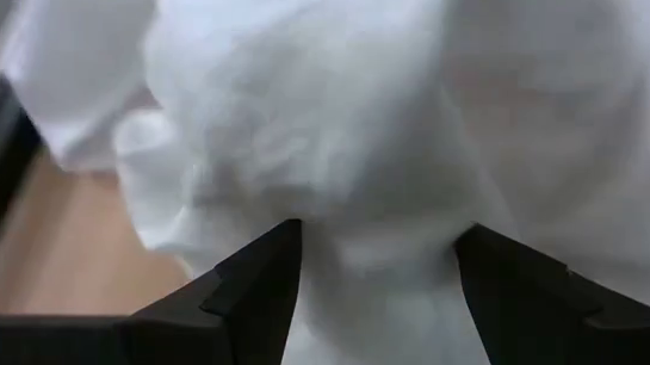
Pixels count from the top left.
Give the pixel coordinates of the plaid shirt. not in the image
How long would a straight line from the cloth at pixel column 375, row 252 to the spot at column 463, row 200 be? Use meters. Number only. 0.027
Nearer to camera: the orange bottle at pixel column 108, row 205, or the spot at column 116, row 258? no orange bottle in this image
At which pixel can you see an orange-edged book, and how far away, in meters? no orange-edged book in view
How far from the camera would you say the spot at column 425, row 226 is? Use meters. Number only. 0.103
